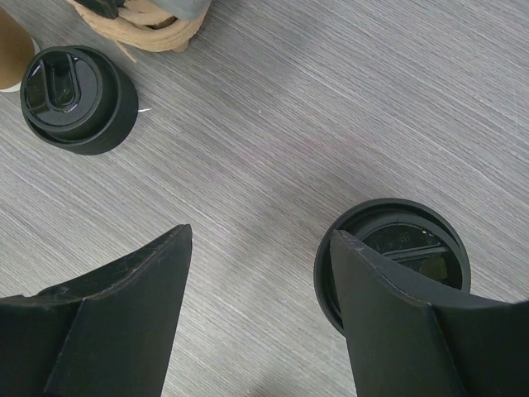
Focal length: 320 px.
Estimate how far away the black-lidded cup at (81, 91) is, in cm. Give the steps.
Actual span ≈ 8.8 cm
Opposite edges: (62, 148), (96, 50)
Span in pixels = √((96 − 62)² + (148 − 50)²) = 104 px
Distance = focal length × actual span ÷ span in pixels = 320 × 8.8 ÷ 104 = 27.1 cm
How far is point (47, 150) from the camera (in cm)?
29.8
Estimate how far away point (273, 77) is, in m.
0.294
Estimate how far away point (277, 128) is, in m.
0.290
